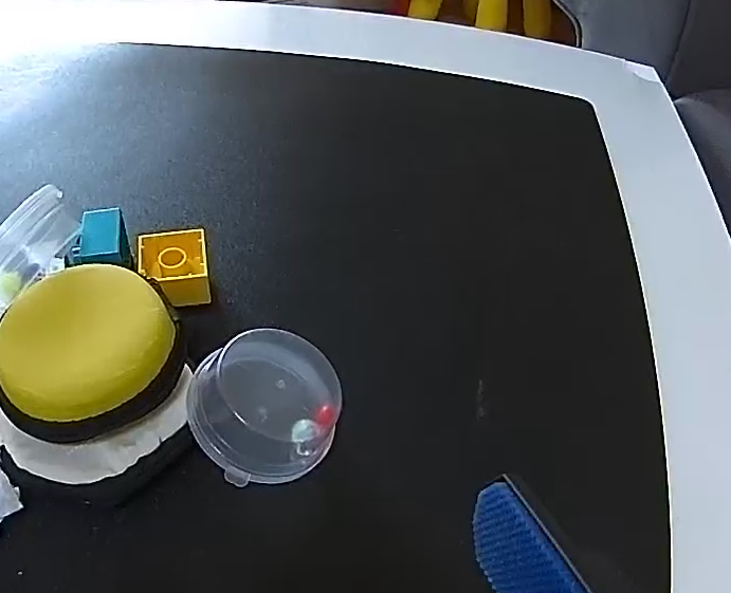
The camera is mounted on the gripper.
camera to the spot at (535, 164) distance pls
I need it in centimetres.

40.2 centimetres

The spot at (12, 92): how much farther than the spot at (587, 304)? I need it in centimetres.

9.4 centimetres

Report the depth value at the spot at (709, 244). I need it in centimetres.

37.2 centimetres

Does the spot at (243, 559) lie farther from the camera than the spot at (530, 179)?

nope

